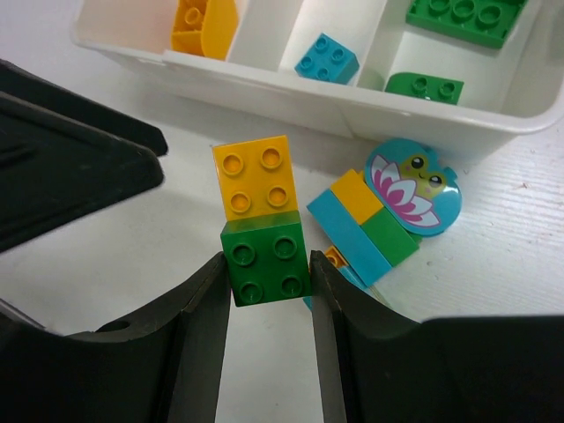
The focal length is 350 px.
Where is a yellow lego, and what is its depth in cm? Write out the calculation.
Position in the image: (256, 176)
Opposite edges: (249, 141), (261, 215)
Size in pixels = √((261 − 249)² + (215 − 141)²) = 75 px
True size ≈ 3.1 cm
Distance = focal length × true size ÷ size in pixels = 350 × 3.1 ÷ 75 = 14.5 cm
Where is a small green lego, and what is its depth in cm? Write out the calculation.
Position in the image: (419, 85)
Opposite edges: (388, 80), (460, 93)
Size in pixels = √((460 − 388)² + (93 − 80)²) = 73 px
True size ≈ 4.4 cm
Distance = focal length × true size ÷ size in pixels = 350 × 4.4 ÷ 73 = 21.1 cm
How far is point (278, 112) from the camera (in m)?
0.243
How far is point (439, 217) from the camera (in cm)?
19.5
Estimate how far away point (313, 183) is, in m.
0.259
